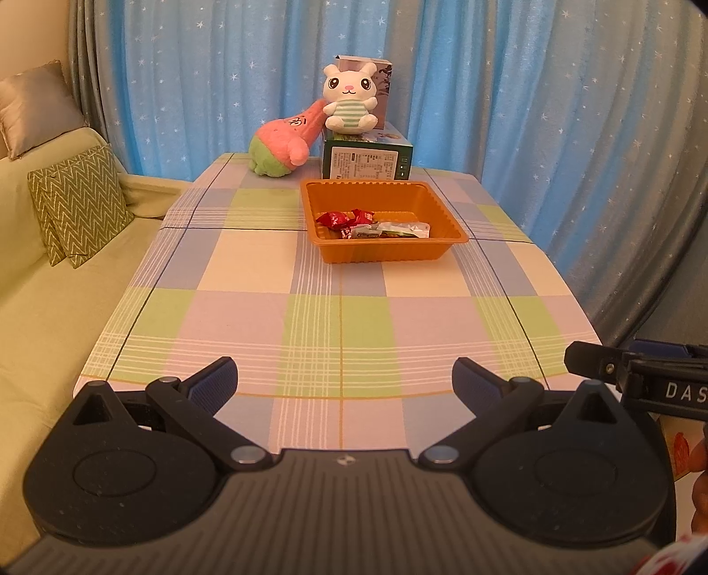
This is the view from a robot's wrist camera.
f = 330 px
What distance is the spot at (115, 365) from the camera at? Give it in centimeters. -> approximately 34.4 centimeters
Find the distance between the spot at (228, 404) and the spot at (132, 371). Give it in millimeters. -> approximately 141 millimeters
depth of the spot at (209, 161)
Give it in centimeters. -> approximately 120.3 centimeters
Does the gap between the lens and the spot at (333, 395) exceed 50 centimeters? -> no
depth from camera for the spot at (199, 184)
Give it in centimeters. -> approximately 73.7 centimeters
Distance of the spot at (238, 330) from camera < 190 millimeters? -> no
